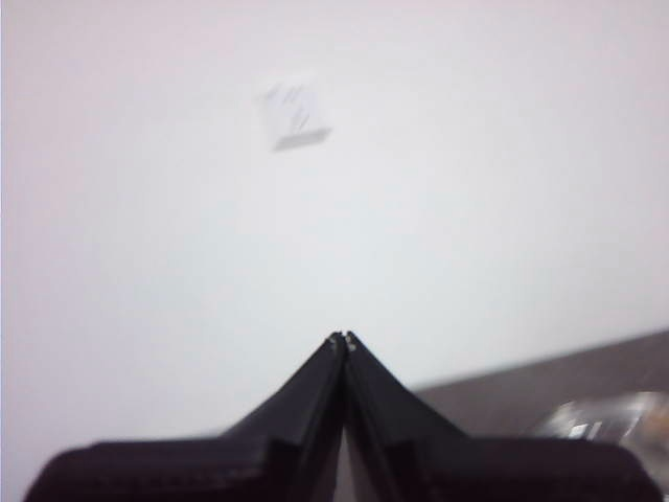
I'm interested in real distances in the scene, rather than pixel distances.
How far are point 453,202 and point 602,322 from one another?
36.1 cm

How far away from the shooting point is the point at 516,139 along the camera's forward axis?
807 mm

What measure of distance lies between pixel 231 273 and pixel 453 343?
0.409m

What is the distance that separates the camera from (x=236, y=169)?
0.766m

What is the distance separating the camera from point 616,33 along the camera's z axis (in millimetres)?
809

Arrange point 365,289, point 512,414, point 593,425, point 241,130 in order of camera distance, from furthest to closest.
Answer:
point 365,289 → point 241,130 → point 512,414 → point 593,425

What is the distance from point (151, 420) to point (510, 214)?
0.707 m

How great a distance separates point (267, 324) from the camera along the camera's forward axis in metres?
0.809

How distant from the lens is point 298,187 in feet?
2.565

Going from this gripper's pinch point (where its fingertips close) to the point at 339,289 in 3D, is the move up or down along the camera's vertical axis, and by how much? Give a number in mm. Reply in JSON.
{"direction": "down", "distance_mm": 38}

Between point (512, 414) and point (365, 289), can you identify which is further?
point (365, 289)

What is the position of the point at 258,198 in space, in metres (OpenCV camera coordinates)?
(-0.137, -0.088, 0.776)

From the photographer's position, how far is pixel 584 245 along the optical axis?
841mm

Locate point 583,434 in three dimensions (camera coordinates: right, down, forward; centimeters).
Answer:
(22.1, 16.7, 43.6)

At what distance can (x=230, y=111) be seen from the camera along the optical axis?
0.756 metres

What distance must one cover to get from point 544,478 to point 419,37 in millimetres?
825

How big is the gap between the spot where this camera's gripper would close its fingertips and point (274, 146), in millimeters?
676

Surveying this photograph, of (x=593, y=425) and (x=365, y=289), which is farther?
(x=365, y=289)

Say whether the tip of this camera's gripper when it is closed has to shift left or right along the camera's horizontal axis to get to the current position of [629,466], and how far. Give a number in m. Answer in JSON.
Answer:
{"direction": "right", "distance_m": 0.033}

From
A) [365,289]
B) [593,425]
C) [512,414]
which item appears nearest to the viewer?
[593,425]

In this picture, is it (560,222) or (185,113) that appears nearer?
(185,113)

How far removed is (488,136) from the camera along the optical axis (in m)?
0.803

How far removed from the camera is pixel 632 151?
826 mm

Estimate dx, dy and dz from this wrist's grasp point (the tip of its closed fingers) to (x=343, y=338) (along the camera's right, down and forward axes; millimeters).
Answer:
(0, -4, -10)

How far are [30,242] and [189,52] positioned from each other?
38.5 cm

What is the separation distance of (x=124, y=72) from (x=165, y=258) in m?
0.294

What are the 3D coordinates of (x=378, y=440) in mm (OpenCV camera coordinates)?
(6, 31, 79)
